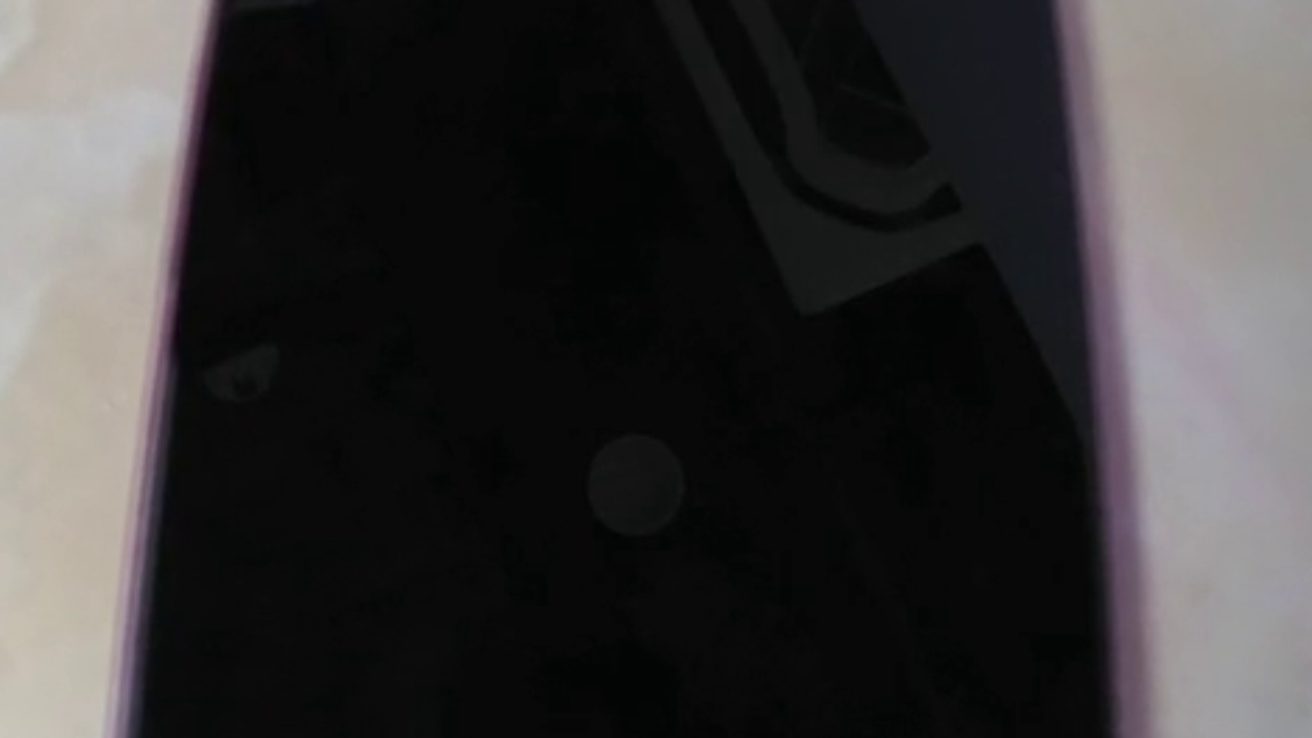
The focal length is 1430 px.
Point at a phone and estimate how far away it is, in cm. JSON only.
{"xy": [628, 440], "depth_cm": 10.2}
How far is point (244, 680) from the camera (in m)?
0.094
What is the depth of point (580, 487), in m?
0.100
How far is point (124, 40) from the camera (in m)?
0.125
